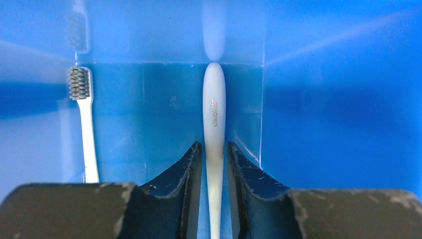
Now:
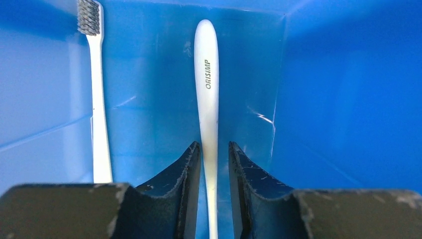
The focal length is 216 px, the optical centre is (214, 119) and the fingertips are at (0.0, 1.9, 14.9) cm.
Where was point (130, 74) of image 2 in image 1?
[120, 130]
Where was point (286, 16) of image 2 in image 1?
[263, 67]
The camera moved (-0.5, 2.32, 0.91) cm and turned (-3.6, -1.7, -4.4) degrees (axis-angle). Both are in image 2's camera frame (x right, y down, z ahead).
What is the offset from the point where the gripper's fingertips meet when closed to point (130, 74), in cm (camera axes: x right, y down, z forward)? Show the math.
Match in image 1: (120, 130)
Lens distortion: small
Without the rotation = (120, 130) rotated by (3.6, 1.7, 4.4) degrees = (128, 109)
Parallax in y = 109 - 74 = 35 px
Pixels from centre = 109 - 119 = -10 px
Depth = (focal length × move down - pixels from centre × move ahead) / parallax = (216 × 2.32 - (-10) × 0.91) / 35 = (501.12 - (-9.1)) / 35 = 510.22 / 35 = 14.6 cm
Right of the camera = (x - centre x) × depth / focal length = (130 - 214) × 14.6 / 216 = -5.7 cm
Down from the camera = (y - centre y) × depth / focal length = (74 - 119) × 14.6 / 216 = -3.0 cm
Offset = (right, down, depth) - fingertips = (-5.7, -3.0, 14.6) - (0.0, 1.9, 14.9) = (-5.7, -4.9, -0.3) cm
Would the fingertips close on that exact spot? no
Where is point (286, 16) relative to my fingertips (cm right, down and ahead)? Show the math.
Match in image 1: (263, 67)
Lens distortion: small
Without the rotation = (263, 67) rotated by (3.6, 1.7, 4.4) degrees = (275, 56)
Parallax in y = 56 - 16 = 40 px
Pixels from centre = 56 - 119 = -63 px
Depth = (focal length × move down - pixels from centre × move ahead) / parallax = (216 × 2.32 - (-63) × 0.91) / 40 = (501.12 - (-57.33)) / 40 = 558.45 / 40 = 14.0 cm
Right of the camera = (x - centre x) × depth / focal length = (286 - 214) × 14.0 / 216 = 4.7 cm
Down from the camera = (y - centre y) × depth / focal length = (16 - 119) × 14.0 / 216 = -6.7 cm
Offset = (right, down, depth) - fingertips = (4.7, -6.7, 14.0) - (0.0, 1.9, 14.9) = (4.7, -8.6, -0.9) cm
Would the fingertips close on that exact spot? no
